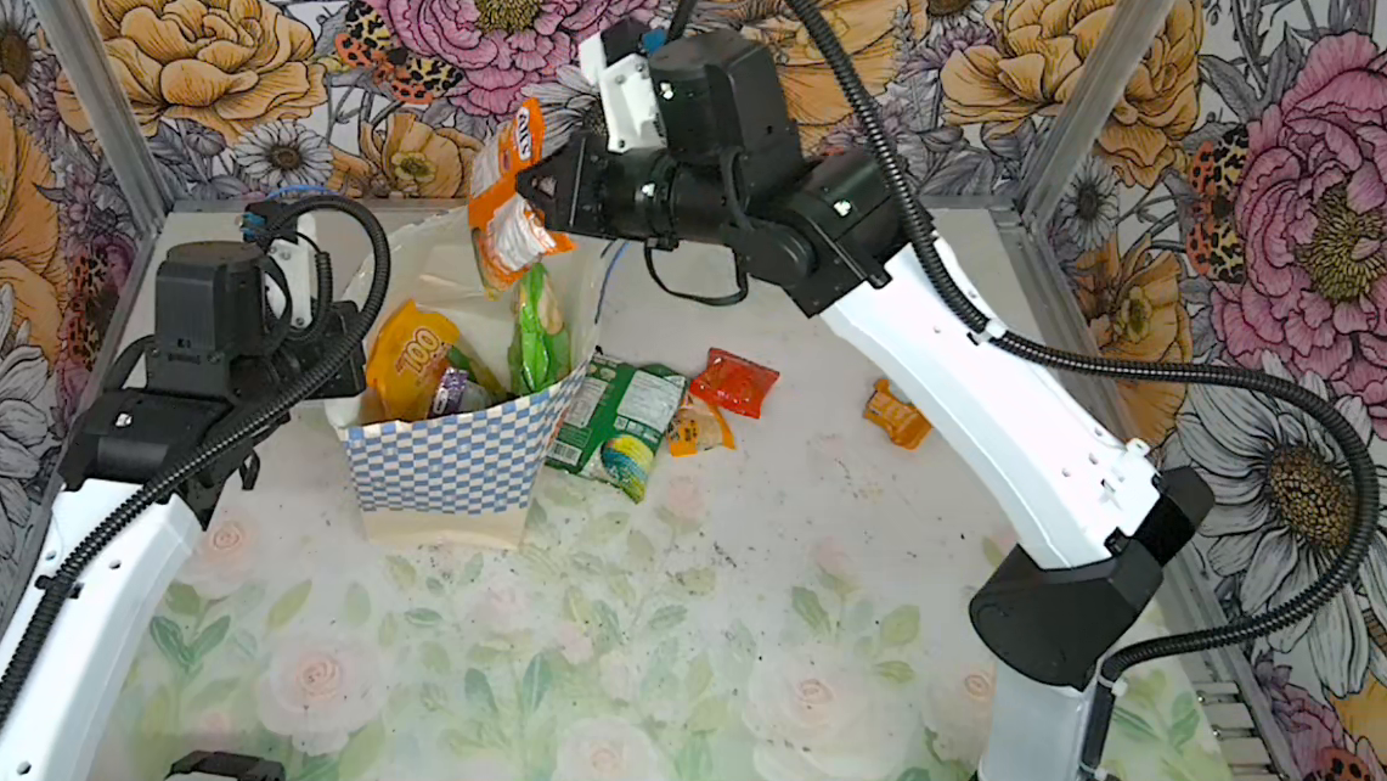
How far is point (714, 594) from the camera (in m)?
0.901
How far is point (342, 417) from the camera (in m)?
0.698
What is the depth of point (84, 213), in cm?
108.8
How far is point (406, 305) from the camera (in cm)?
97.6
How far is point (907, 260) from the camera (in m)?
0.483
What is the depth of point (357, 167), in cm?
122.3
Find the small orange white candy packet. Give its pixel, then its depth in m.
(699, 426), 0.991 m
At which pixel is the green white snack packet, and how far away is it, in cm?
(613, 420), 98.5 cm
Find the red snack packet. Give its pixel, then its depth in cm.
(737, 385), 101.2 cm
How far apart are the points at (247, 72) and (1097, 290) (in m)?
1.080
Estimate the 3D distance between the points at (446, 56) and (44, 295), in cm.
52.0
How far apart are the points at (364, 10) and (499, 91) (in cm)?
18.6
